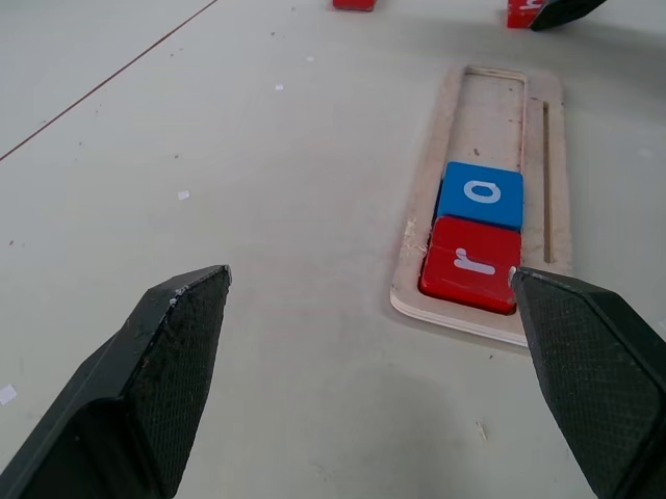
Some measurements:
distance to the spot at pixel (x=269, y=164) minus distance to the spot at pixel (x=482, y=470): 80 millimeters
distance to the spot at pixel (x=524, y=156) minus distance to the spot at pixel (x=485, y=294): 47 millimeters
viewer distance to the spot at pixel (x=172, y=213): 174 millimeters
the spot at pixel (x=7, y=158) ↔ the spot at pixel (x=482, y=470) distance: 243 millimeters
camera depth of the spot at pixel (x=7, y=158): 198 millimeters
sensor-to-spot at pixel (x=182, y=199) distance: 179 millimeters
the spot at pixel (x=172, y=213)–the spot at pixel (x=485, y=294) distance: 129 millimeters
